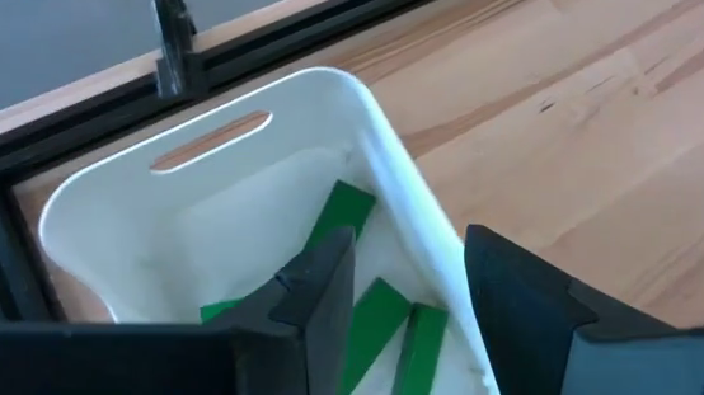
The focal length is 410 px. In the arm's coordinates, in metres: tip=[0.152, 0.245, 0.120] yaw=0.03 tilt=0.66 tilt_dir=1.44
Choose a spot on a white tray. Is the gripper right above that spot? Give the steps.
White tray: at (408, 183)
Going straight down, the gripper lands at: (369, 276)
Error right in the picture ~ 0.010 m
Error up in the picture ~ 0.035 m
Picture right, in the arm's axes = (cos(yaw), sin(yaw)) = (cos(0.03), sin(0.03)) = (1.000, 0.030)
Picture up, in the arm's axes = (-sin(yaw), cos(yaw)) = (-0.030, 1.000)
Move = error right * picture right + error up * picture up = 0.010 * (1.000, 0.030) + 0.035 * (-0.030, 1.000) = (0.009, 0.035) m
Target = tip + move = (0.152, 0.245) + (0.009, 0.035) = (0.161, 0.280) m
Length of the move = sqrt(0.009**2 + 0.035**2) = 0.036 m
Lined up (within 0.02 m)? 0.036 >= 0.02, so no
